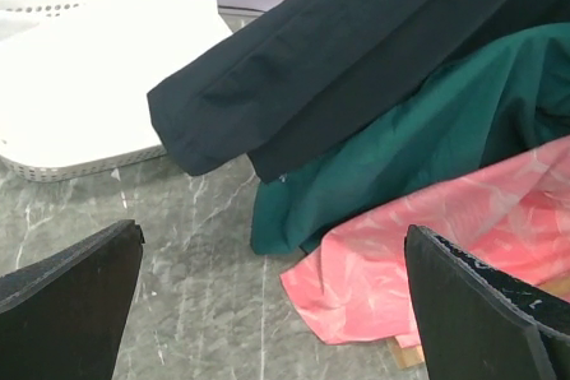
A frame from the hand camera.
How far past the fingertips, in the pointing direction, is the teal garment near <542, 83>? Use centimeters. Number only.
26.5
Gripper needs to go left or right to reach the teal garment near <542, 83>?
right
